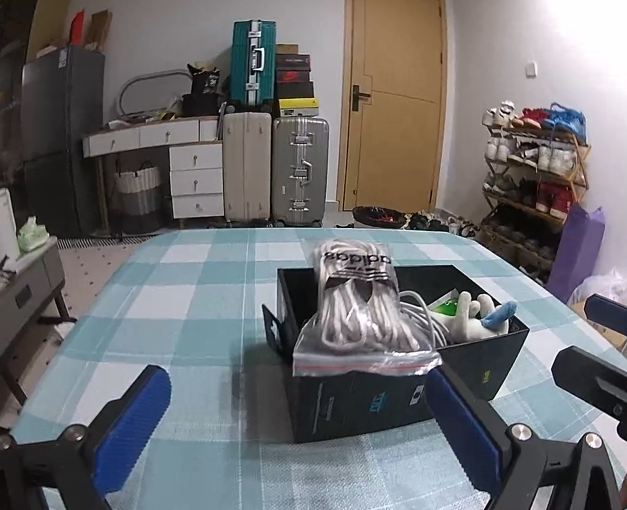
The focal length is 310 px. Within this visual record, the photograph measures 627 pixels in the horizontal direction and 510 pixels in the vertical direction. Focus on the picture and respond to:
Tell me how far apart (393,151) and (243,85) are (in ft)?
4.357

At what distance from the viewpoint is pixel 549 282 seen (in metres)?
1.151

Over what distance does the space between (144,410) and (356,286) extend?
0.133m

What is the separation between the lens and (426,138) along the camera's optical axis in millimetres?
2360

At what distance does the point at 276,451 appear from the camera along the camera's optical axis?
0.164m

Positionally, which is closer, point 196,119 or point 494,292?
point 494,292

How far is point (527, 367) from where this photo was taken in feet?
0.801

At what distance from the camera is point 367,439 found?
17.8 centimetres

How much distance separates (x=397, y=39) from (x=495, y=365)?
2.639 metres

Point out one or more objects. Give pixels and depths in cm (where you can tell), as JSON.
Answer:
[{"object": "open black box", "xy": [472, 375], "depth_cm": 18.1}, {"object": "purple bag", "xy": [577, 252]}, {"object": "wooden door", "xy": [393, 98], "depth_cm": 218.3}, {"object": "coiled white cable", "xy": [424, 316]}, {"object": "teal check cloth", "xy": [182, 296], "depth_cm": 33.2}, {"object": "shoe rack", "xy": [537, 178], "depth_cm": 133.0}]

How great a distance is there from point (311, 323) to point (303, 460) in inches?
3.56

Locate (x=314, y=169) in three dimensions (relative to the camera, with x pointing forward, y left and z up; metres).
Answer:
(1.846, -0.011, 0.534)

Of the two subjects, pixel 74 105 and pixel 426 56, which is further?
pixel 426 56

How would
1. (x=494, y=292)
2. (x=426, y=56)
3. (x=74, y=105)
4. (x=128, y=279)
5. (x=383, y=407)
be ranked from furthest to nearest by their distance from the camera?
(x=426, y=56) → (x=74, y=105) → (x=494, y=292) → (x=128, y=279) → (x=383, y=407)

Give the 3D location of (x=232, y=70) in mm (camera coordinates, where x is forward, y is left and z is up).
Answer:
(1569, 477, 1142)

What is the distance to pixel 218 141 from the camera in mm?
1715

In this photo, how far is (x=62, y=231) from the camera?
1.654m

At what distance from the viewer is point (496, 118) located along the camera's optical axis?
142.6 centimetres
